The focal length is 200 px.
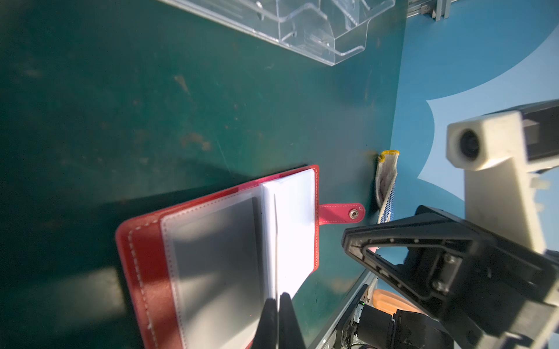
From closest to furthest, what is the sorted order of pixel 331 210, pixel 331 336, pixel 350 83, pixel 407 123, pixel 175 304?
pixel 175 304, pixel 331 210, pixel 350 83, pixel 331 336, pixel 407 123

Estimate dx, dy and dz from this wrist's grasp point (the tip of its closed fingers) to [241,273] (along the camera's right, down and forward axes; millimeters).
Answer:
(-22, 1, 26)

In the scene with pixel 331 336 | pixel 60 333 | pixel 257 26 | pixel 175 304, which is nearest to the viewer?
pixel 60 333

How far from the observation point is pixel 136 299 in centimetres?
7.4

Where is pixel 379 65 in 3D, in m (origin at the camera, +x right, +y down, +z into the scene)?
(0.184, -0.198, 0.347)

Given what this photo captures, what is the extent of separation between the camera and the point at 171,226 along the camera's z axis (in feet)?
0.269

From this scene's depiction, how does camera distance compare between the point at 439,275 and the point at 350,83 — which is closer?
the point at 439,275

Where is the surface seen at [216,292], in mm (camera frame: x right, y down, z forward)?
(-32, 55, 107)

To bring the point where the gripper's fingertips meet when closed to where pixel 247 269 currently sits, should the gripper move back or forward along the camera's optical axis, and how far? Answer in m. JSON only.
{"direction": "forward", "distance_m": 0.030}

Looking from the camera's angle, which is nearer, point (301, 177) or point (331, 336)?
point (301, 177)

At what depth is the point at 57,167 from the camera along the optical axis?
0.058 meters

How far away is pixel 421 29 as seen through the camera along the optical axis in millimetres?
534

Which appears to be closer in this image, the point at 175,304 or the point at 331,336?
the point at 175,304

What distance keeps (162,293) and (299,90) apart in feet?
0.485

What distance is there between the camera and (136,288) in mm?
74

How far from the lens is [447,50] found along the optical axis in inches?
20.12

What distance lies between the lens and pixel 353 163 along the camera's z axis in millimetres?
288

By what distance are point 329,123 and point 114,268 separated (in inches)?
7.81

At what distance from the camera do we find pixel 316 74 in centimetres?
17.2

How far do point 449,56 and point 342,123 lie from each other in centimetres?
52.5

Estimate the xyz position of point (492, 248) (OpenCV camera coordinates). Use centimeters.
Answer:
(13.8, 3.8, 12.4)

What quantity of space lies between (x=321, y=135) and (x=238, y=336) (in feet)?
0.551

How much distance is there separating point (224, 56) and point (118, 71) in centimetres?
4.8

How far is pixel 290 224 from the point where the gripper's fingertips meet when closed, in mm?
61

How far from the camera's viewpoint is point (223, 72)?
0.097 metres

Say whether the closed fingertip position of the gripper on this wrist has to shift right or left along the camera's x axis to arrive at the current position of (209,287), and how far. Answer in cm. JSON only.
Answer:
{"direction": "left", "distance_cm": 3.5}

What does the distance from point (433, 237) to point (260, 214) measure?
0.120 m
